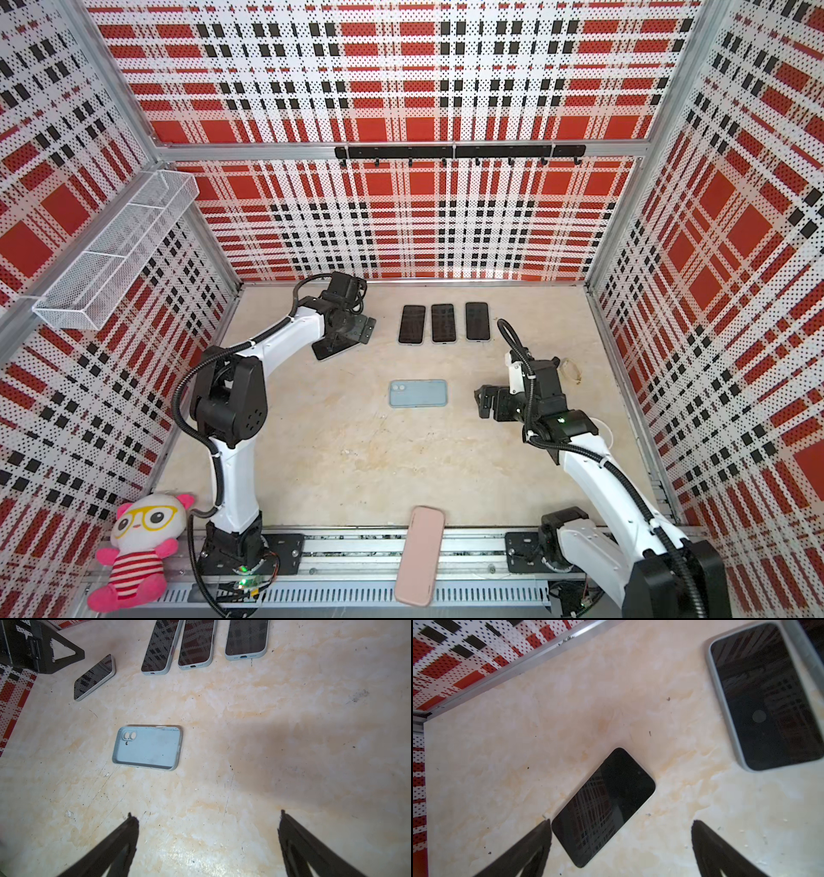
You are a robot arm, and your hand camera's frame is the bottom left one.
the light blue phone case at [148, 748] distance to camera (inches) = 11
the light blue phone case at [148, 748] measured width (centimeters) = 8
